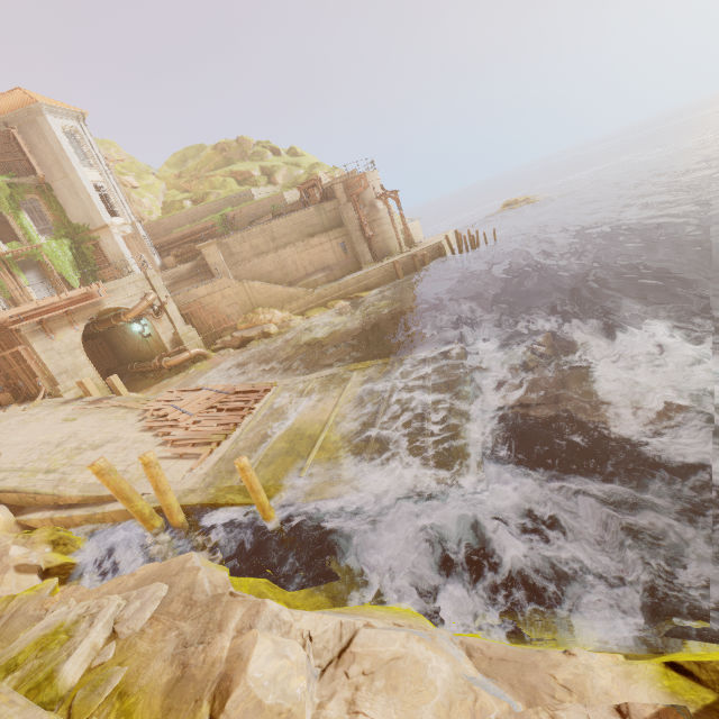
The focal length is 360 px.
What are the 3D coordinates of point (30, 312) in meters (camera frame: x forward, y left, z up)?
(17.38, 15.88, 2.25)

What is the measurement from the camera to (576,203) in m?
38.7

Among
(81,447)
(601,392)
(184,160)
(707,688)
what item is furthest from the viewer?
(184,160)

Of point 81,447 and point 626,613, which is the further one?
point 81,447

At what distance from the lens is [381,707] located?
3.11 m

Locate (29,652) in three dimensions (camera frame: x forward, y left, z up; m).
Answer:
(4.44, 4.07, -3.62)

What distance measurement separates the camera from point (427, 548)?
6.85 metres

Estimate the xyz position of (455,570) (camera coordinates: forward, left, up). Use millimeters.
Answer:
(6277, -1677, -3678)

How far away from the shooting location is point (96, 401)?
1664 cm

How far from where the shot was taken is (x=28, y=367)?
58.8ft

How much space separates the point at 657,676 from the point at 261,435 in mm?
9940

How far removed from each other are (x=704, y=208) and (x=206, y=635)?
30.0 m

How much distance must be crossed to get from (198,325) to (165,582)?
21623 millimetres

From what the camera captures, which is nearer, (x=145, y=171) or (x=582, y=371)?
(x=582, y=371)

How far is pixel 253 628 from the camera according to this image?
3926 millimetres

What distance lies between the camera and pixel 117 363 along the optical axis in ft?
91.4

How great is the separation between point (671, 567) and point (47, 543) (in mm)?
13390

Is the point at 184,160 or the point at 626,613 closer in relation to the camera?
the point at 626,613

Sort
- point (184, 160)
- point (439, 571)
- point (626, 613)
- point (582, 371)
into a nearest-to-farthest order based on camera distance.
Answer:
1. point (626, 613)
2. point (439, 571)
3. point (582, 371)
4. point (184, 160)

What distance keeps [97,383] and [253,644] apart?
2104 cm

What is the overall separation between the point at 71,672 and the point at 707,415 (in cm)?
1063

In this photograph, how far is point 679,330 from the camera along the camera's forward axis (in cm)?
1054

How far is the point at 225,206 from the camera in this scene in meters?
34.3
